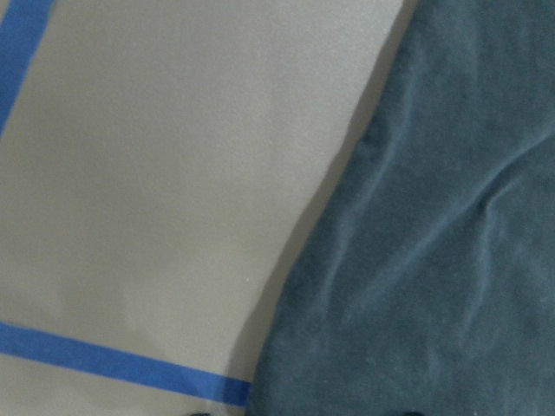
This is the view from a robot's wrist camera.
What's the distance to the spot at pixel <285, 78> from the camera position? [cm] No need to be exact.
roughly 14 cm
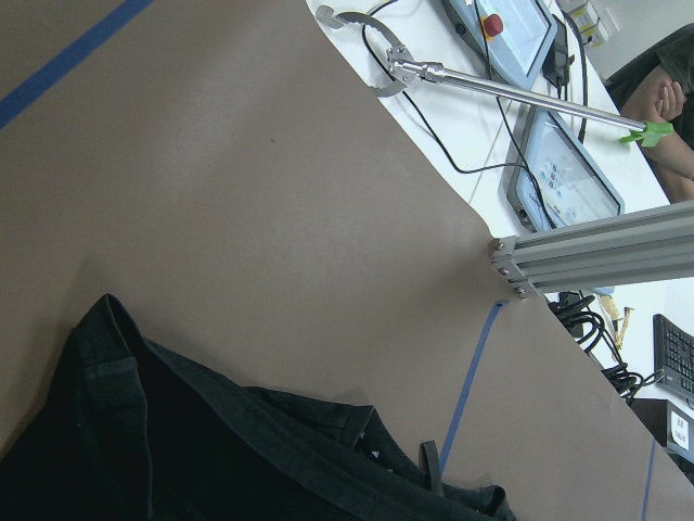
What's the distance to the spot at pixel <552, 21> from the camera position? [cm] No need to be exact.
roughly 87 cm
